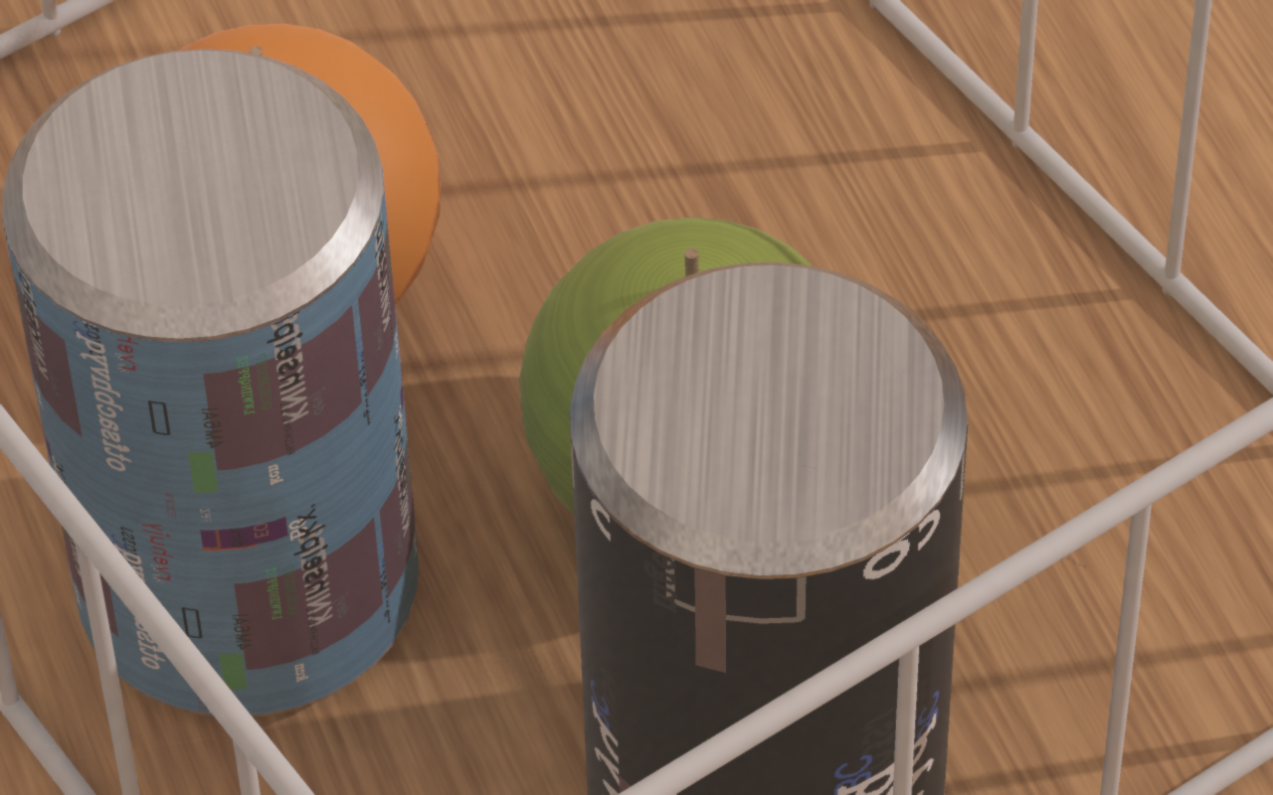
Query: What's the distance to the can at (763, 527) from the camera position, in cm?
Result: approximately 75.2 cm
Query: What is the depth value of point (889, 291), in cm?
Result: approximately 94.0 cm
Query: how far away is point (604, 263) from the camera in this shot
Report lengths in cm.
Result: approximately 87.3 cm
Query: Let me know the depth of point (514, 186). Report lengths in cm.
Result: approximately 95.9 cm
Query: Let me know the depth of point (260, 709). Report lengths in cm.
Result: approximately 87.2 cm
